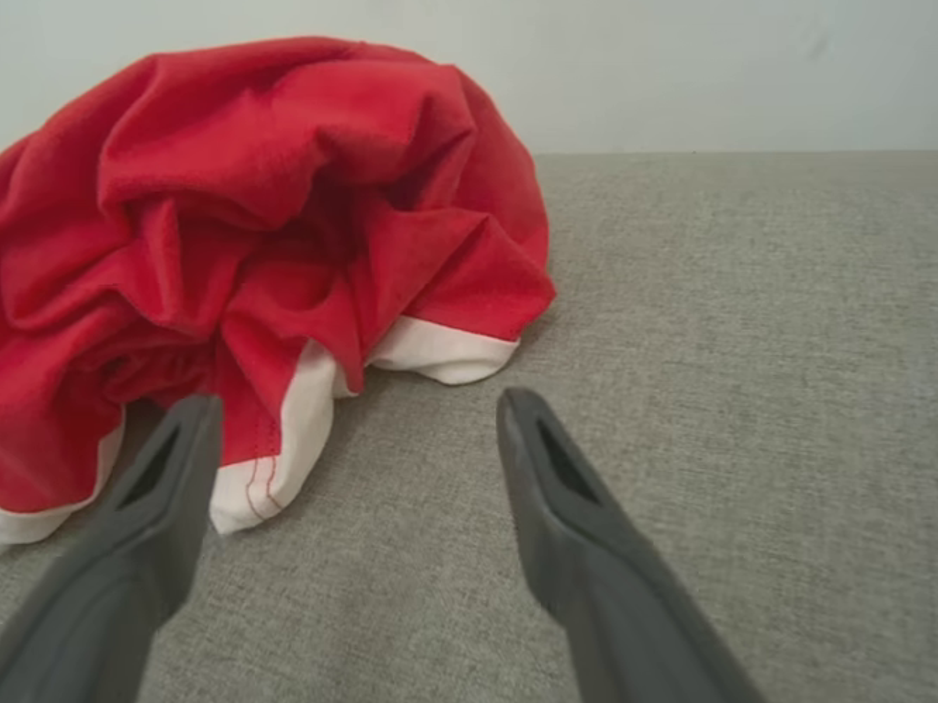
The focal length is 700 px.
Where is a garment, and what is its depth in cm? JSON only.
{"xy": [241, 216], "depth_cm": 17.4}
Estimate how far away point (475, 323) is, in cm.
20.4
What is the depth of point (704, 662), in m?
0.06
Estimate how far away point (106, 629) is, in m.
0.07
